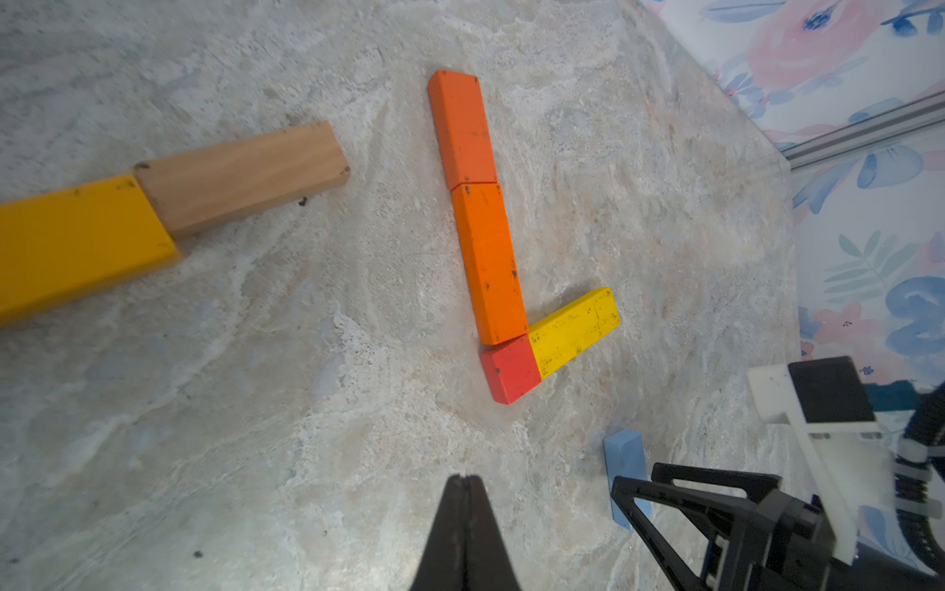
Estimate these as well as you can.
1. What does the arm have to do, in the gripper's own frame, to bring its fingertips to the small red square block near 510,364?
right by 2.6 cm, down by 3.2 cm and forward by 9.6 cm
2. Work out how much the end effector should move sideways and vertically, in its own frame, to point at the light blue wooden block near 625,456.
right by 11.9 cm and down by 12.0 cm
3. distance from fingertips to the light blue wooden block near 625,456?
approx. 20.0 cm
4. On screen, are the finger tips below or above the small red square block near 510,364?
below
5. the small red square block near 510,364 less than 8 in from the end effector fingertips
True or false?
true
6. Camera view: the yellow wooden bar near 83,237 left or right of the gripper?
left
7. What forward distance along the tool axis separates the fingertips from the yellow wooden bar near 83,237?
approx. 4.3 cm
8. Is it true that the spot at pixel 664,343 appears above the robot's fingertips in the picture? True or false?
true
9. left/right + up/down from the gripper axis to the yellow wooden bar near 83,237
left by 12.5 cm and up by 5.7 cm
